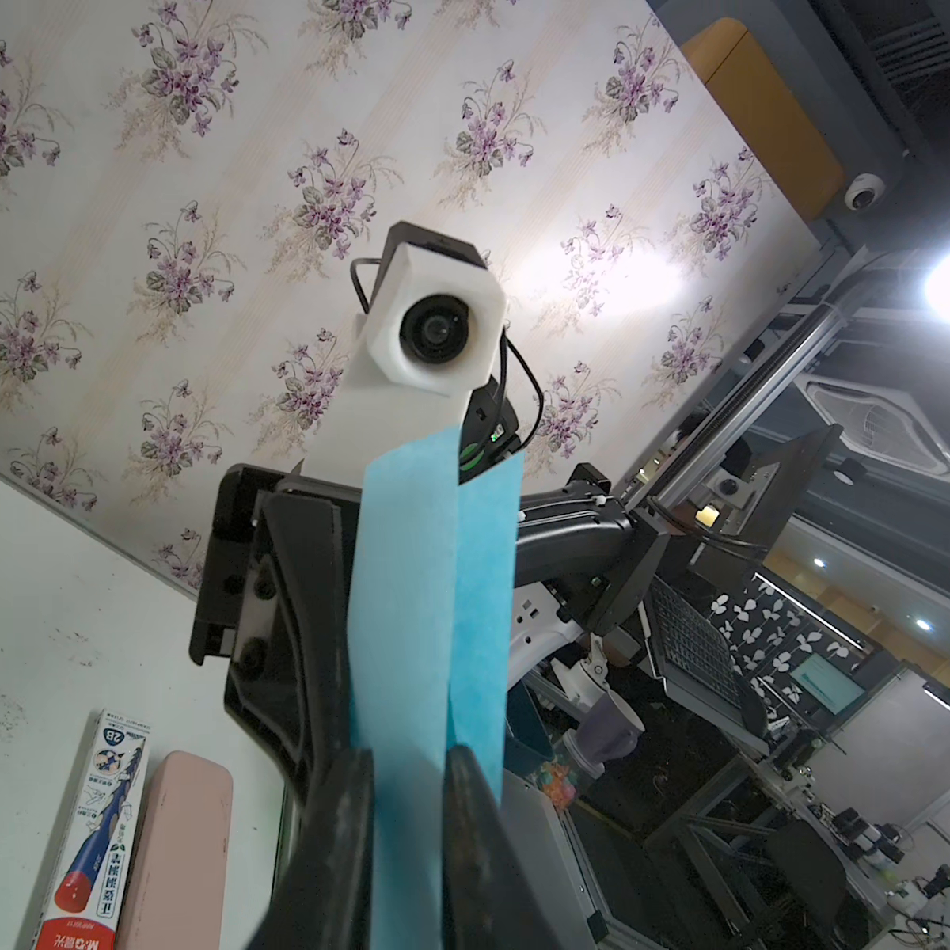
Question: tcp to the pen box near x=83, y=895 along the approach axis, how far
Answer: About 14.2 cm

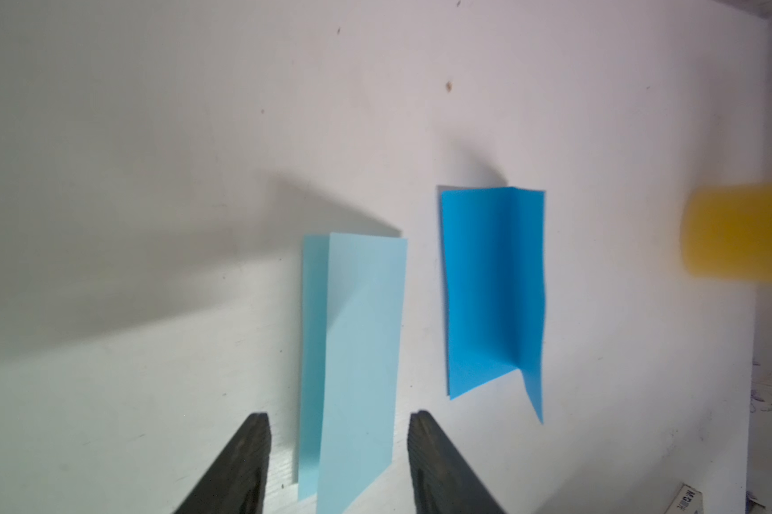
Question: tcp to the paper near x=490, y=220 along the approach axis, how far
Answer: About 11.3 cm

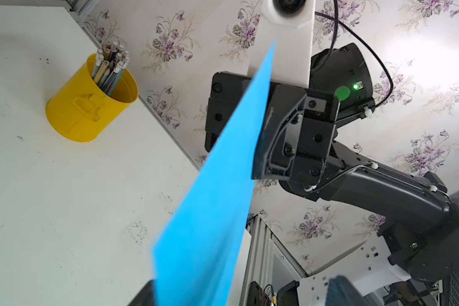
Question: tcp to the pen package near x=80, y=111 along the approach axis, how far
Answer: About 34.2 cm

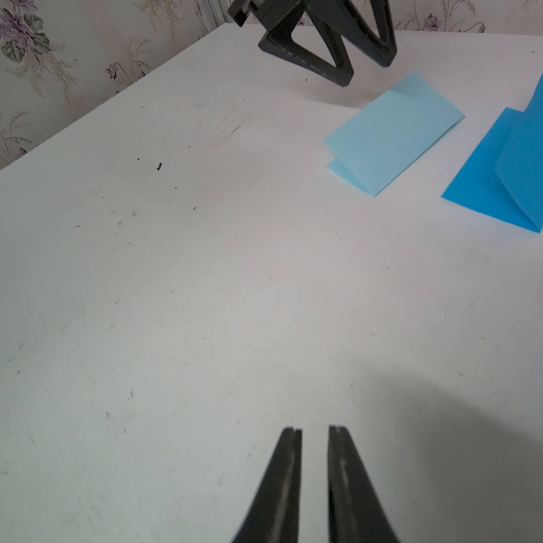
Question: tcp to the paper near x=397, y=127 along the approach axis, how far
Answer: About 21.4 cm

